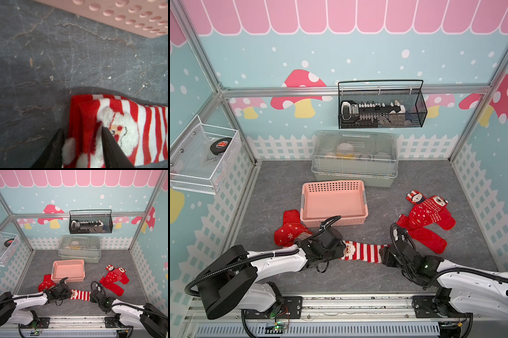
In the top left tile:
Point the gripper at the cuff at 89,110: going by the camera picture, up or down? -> Move the hand up.
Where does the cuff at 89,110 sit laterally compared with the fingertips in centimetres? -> About 0.7 centimetres right.
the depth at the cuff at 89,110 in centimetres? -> The depth is 8.5 centimetres.
